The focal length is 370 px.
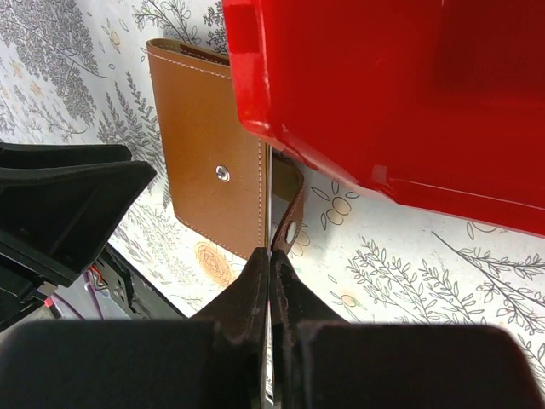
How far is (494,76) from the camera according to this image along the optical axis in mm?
106

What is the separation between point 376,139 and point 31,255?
0.18m

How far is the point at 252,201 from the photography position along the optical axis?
0.16 metres

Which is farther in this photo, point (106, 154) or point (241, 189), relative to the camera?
point (106, 154)

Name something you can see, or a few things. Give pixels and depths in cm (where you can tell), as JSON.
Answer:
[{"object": "tab clasp", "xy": [288, 223]}, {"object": "red bin", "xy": [436, 102], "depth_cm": 11.1}]

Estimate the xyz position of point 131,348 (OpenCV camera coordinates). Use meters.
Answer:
(-0.012, 0.013, 0.032)

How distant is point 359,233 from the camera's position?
0.553 ft

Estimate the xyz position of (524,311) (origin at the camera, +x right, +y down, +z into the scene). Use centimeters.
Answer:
(9.4, 4.0, 13.6)

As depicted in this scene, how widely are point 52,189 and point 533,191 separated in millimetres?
211

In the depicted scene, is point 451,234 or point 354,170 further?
point 451,234

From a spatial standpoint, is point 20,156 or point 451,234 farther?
point 20,156

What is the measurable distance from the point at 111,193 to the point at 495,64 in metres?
0.20

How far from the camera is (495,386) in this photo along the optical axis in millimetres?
30

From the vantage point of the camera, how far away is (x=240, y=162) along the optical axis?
0.16m

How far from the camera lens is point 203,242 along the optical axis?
0.27 m

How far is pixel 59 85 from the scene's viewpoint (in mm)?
289

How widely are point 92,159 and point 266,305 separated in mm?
203

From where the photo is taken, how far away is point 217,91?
150 millimetres
